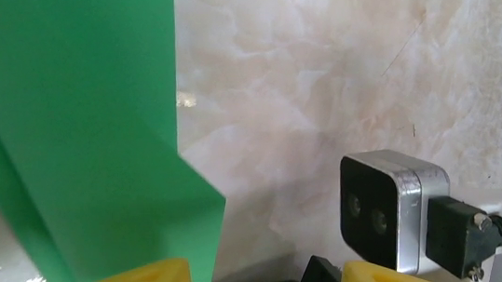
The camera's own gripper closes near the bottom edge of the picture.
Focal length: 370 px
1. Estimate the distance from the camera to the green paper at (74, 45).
99 millimetres.
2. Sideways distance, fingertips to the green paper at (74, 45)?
Looks like 52 millimetres to the left.
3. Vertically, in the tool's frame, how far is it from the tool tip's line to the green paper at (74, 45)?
Target offset 53 millimetres up.
